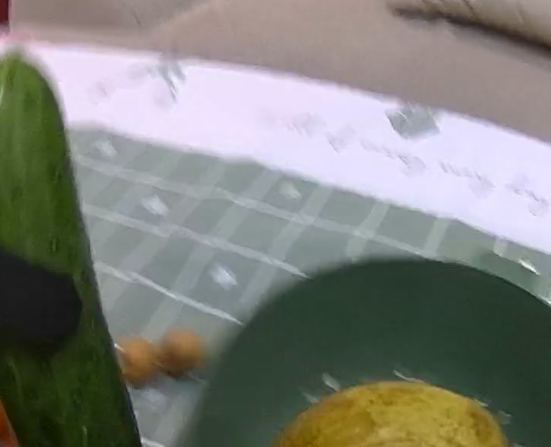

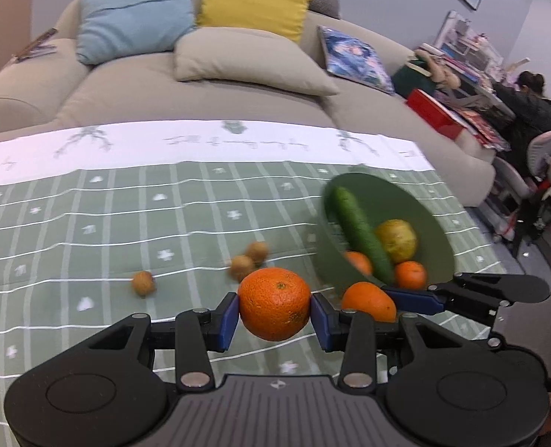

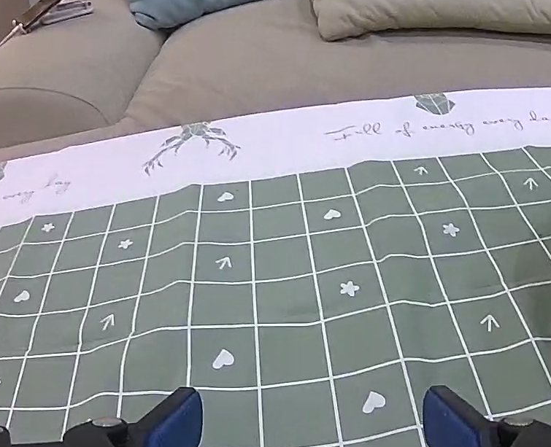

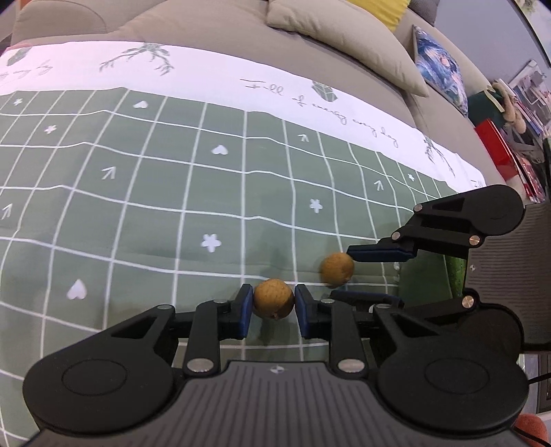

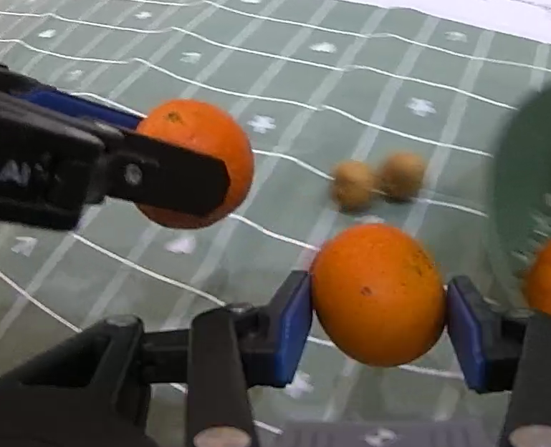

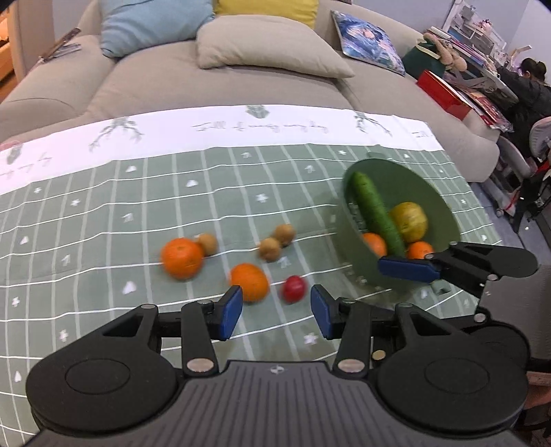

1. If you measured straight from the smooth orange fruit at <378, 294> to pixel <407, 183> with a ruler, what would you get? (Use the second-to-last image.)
Close to 17.1 centimetres.
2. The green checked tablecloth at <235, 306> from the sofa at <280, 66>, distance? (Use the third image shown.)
46.7 centimetres or so.
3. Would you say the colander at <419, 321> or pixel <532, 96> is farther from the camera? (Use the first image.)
It's pixel <532, 96>.
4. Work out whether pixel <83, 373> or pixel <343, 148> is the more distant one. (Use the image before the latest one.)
Probably pixel <343, 148>.
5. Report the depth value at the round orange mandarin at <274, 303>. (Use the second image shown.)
Approximately 13.6 centimetres.
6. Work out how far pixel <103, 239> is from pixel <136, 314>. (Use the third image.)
Somewhere around 12.0 centimetres.
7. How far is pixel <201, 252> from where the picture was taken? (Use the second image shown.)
It's 30.4 centimetres away.
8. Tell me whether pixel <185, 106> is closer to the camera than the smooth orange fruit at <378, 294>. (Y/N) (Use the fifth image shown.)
N
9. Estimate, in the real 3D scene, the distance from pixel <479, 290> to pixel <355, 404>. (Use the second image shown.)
approx 17.0 centimetres
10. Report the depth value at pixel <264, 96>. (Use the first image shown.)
That's 56.9 centimetres.
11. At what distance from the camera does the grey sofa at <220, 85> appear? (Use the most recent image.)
Close to 53.3 centimetres.
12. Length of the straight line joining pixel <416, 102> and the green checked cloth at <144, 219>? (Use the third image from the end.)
About 73.3 centimetres.
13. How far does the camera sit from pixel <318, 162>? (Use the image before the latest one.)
Maybe 32.5 centimetres.
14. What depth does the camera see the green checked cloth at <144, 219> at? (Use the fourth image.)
The camera is 17.4 centimetres from the green checked cloth at <144, 219>.
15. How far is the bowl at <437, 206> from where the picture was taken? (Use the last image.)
33.9 centimetres or so.
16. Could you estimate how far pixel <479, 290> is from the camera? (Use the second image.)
Close to 15.8 centimetres.
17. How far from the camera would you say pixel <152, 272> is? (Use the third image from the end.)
About 16.0 centimetres.
